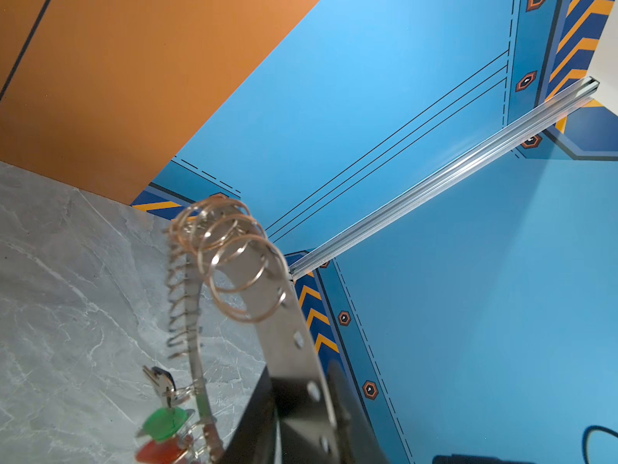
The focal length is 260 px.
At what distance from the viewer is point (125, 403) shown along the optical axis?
1.182ft

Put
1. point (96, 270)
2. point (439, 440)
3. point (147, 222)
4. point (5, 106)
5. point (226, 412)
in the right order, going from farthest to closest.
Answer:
1. point (439, 440)
2. point (147, 222)
3. point (226, 412)
4. point (96, 270)
5. point (5, 106)

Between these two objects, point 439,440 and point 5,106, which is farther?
point 439,440

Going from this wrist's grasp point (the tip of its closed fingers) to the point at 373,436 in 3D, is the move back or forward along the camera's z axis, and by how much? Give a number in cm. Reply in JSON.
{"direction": "back", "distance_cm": 3.1}

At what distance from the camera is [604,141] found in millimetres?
627

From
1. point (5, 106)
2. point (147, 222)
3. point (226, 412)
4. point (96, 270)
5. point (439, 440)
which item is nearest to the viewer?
point (5, 106)

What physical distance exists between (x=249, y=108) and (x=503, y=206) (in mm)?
684

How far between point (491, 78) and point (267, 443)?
72.5 centimetres

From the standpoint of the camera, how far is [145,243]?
1.647ft

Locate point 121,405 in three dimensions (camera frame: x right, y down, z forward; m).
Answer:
(-0.258, 0.223, 0.356)

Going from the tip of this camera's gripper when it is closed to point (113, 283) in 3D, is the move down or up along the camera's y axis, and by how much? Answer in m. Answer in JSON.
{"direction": "down", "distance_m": 0.029}

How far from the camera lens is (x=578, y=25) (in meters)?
0.515

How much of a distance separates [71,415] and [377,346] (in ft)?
2.242

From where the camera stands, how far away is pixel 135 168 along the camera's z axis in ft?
1.486

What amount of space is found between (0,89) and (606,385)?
1.087 m

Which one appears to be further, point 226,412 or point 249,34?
point 226,412

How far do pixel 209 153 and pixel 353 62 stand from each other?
0.296 metres

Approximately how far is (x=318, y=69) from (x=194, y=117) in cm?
21.6

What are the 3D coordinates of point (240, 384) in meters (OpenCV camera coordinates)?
(-0.140, 0.288, 0.532)

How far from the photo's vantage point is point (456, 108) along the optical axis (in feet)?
1.958

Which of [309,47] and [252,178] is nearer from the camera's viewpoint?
[309,47]

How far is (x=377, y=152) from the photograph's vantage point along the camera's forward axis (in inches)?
25.07

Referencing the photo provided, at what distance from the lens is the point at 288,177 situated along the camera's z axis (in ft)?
1.983

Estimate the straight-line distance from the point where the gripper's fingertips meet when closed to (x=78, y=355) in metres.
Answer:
0.406

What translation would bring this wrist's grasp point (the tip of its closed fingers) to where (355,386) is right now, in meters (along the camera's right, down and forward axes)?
(0.140, 0.376, 0.685)

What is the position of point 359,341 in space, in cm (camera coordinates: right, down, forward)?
(15.3, 31.3, 80.9)

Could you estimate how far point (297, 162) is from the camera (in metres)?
0.576
